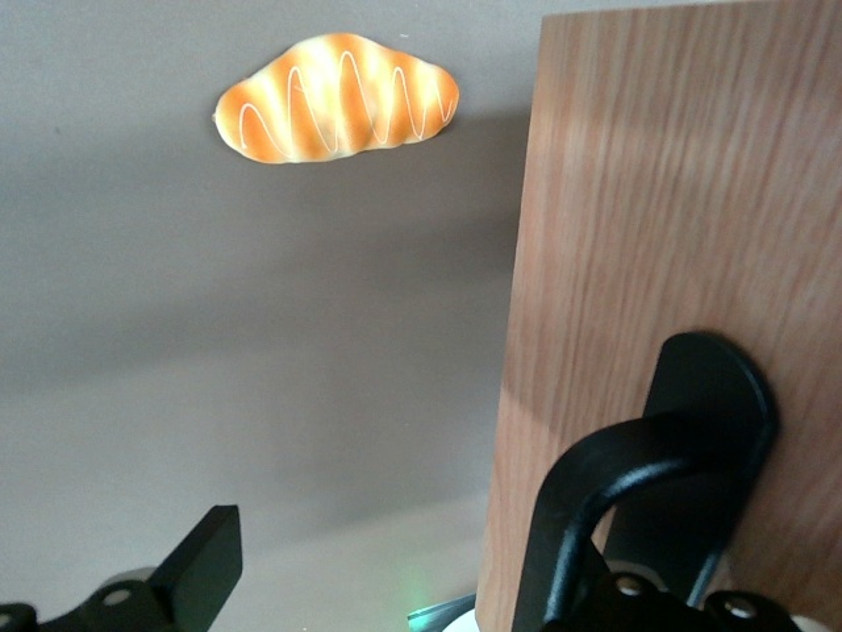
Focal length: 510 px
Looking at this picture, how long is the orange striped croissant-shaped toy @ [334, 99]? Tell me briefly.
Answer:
The maximum extent of the orange striped croissant-shaped toy @ [334, 99] is roughly 13.2 cm.
